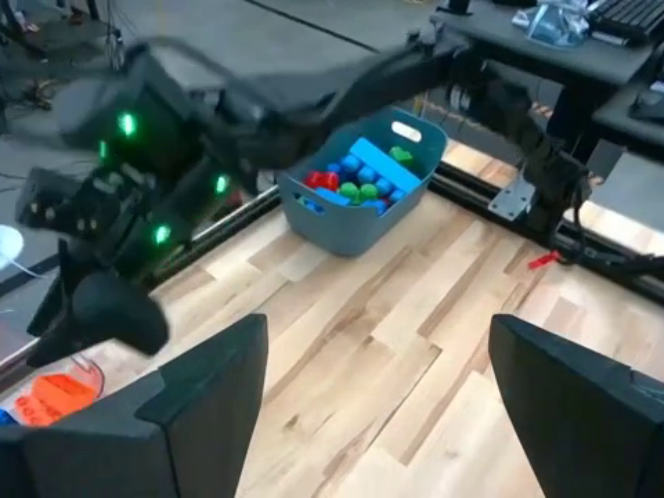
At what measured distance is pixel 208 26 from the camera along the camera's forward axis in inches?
140.22

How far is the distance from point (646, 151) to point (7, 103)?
10.113 feet

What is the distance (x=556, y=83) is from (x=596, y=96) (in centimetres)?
8.8

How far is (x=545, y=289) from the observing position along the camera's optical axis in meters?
0.673

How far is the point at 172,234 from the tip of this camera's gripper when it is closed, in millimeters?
277

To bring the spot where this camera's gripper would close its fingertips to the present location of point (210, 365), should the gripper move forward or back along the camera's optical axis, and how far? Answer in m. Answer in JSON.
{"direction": "back", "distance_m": 0.033}

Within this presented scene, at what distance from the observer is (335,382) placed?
54.9cm

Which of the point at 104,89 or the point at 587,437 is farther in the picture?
the point at 104,89

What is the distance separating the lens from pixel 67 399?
48.8 centimetres

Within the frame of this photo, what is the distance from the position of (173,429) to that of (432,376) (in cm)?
54.0

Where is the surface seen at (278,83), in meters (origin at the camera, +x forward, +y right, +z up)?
(0.379, -0.045, 0.139)

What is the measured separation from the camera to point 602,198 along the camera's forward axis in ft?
7.593

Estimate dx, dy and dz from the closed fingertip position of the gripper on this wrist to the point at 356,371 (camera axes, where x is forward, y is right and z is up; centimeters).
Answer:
(45.1, 1.9, -13.4)

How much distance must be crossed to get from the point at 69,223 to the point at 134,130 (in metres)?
0.080

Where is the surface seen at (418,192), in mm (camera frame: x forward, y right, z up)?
(737, 143, 92)

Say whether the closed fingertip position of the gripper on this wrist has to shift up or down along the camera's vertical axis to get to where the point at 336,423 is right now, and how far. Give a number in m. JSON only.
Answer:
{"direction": "down", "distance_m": 0.181}

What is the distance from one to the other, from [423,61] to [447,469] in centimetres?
42.1

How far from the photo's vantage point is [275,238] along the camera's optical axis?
720 millimetres

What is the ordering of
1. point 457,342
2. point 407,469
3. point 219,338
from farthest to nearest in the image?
1. point 457,342
2. point 407,469
3. point 219,338

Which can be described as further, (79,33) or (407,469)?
(79,33)

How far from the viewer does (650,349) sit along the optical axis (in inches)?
23.81

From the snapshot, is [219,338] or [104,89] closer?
[219,338]

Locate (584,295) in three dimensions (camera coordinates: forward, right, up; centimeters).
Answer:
(66.8, 38.3, -7.0)

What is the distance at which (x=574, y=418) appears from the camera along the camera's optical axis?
0.237 ft

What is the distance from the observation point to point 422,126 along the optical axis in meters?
0.775

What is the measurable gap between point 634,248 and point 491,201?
9.63 inches

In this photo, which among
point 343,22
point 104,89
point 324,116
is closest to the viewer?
point 104,89
